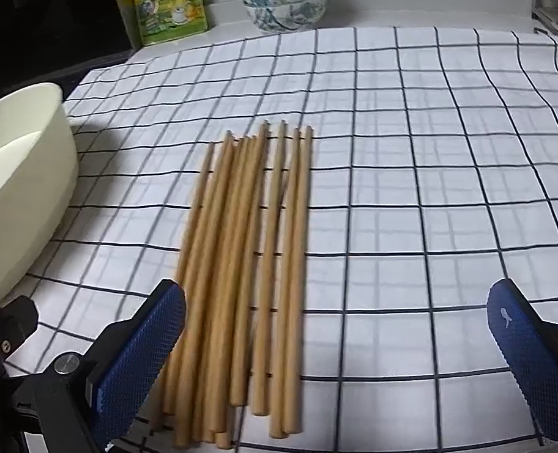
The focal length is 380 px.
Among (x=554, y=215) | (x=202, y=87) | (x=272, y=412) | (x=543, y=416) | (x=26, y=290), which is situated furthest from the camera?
(x=202, y=87)

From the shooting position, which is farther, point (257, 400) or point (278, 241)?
point (278, 241)

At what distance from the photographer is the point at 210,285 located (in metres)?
0.229

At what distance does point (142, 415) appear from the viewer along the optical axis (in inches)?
7.02

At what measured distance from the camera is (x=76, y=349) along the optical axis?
0.211 meters

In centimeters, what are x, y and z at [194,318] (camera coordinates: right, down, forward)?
(-4.9, 5.3, 21.0)

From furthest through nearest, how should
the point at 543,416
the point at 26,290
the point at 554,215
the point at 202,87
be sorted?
the point at 202,87 > the point at 26,290 > the point at 554,215 > the point at 543,416

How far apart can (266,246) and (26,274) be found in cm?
21.4

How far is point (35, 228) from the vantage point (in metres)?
0.256

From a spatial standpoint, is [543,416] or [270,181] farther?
[270,181]

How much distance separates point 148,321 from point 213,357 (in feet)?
0.359

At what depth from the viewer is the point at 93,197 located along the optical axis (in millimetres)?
316

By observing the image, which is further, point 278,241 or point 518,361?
point 278,241

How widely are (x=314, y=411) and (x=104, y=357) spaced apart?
0.122 metres

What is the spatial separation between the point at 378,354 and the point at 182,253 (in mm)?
140

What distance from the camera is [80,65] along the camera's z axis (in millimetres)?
597

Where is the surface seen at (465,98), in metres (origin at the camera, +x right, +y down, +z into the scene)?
(0.174, -0.120, 0.307)

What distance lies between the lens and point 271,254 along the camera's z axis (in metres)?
0.234

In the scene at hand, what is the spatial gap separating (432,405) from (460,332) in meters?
0.043

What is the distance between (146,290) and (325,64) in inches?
11.94

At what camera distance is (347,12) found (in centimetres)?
51.2

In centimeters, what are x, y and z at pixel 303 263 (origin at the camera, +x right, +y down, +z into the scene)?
(1.4, 2.2, 22.8)

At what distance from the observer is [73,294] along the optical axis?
24.5 centimetres
